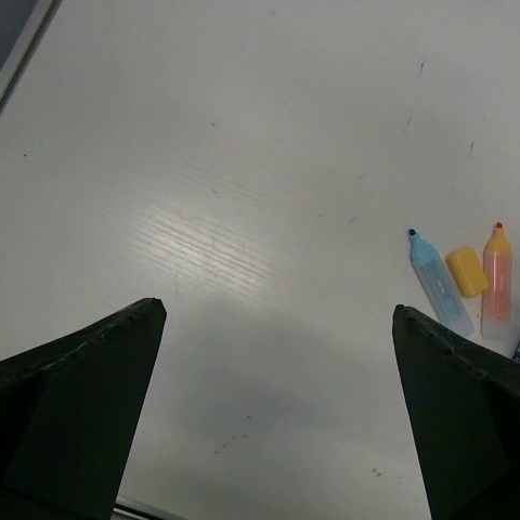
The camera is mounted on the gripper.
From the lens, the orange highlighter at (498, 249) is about 14.7 inches away.
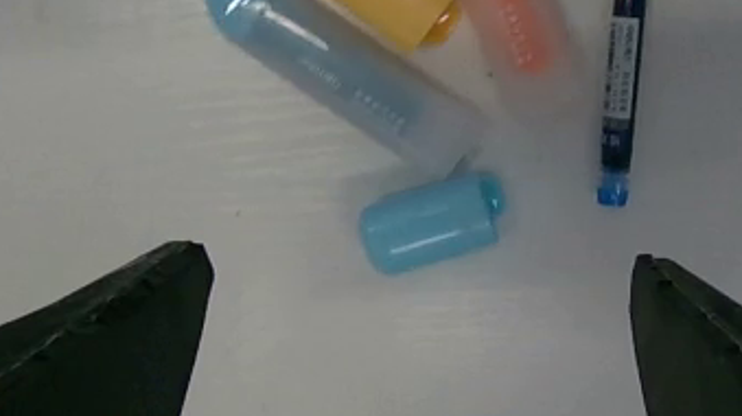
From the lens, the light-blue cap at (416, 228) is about 10.2 inches away.
